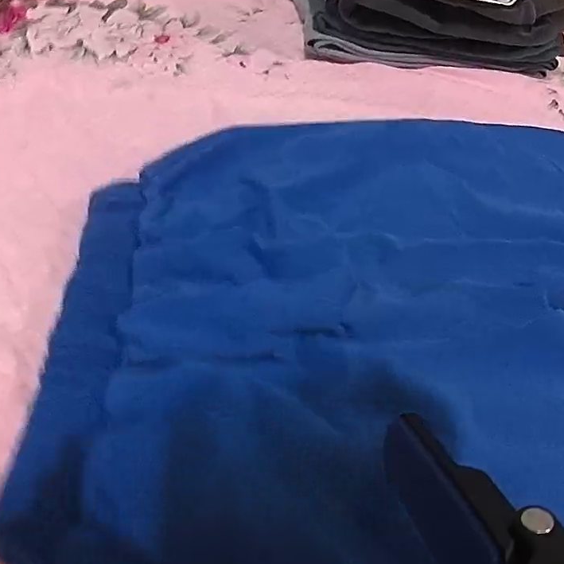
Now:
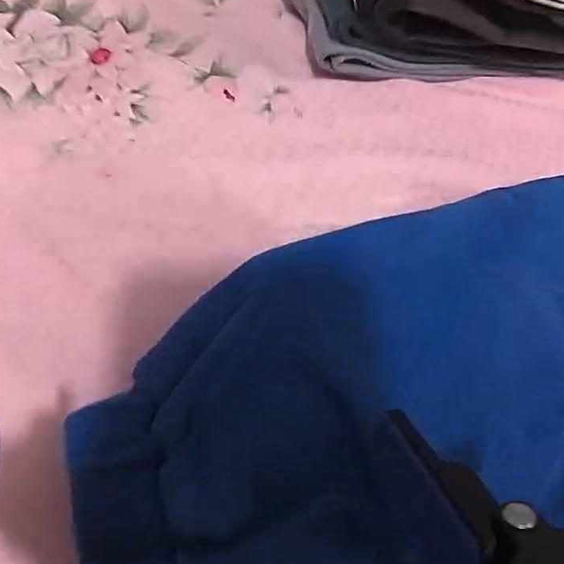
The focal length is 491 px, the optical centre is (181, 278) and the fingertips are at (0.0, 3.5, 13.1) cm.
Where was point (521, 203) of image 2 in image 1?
[438, 132]
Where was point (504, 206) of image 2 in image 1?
[422, 131]
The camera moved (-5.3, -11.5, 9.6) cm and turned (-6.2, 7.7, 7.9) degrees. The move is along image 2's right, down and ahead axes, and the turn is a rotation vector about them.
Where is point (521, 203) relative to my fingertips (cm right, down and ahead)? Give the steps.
Same point in image 1: (438, 132)
Lens distortion: too large to triangulate
Depth by eye ≈ 19.9 cm
Right of the camera ≈ 16.9 cm
Down from the camera ≈ -3.7 cm
Offset = (right, down, depth) - fingertips = (16.9, -3.7, 19.9) - (0.0, 3.5, 13.1) = (16.9, -7.2, 6.8) cm
Between the fingers? no
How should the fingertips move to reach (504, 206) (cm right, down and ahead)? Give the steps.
Same point in image 1: (422, 131)
Lens distortion: too large to triangulate
Depth by eye ≈ 19.7 cm
Right of the camera ≈ 15.6 cm
Down from the camera ≈ -3.5 cm
Offset = (right, down, depth) - fingertips = (15.6, -3.5, 19.7) - (0.0, 3.5, 13.1) = (15.6, -7.0, 6.6) cm
Between the fingers? no
